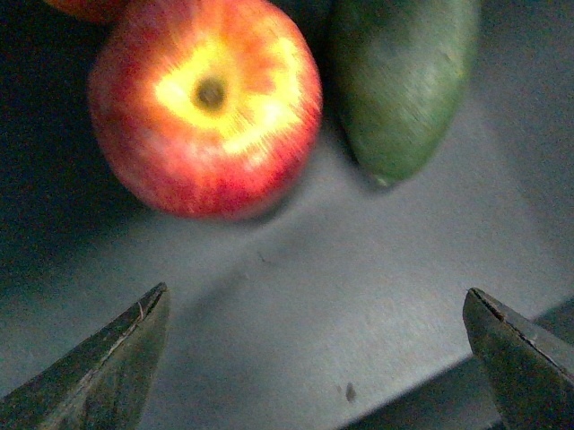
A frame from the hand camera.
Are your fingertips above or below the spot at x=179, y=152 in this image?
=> below
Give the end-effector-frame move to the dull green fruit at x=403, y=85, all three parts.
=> right 3.2 cm, then up 4.8 cm, then forward 5.3 cm
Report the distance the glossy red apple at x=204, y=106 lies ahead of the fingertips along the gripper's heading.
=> 2.7 cm
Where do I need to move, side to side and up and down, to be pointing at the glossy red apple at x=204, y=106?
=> left 3.1 cm, then up 4.7 cm
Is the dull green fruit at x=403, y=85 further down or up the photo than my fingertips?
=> up
